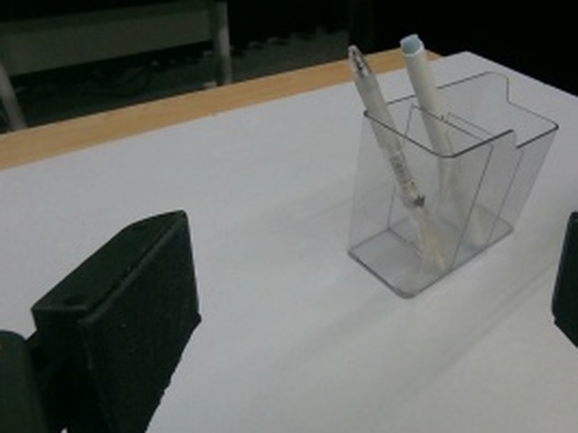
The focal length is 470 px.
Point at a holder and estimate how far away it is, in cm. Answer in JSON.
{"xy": [414, 243], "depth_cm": 27.6}
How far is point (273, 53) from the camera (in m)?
2.435
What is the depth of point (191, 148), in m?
0.410
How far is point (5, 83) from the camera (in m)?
1.382
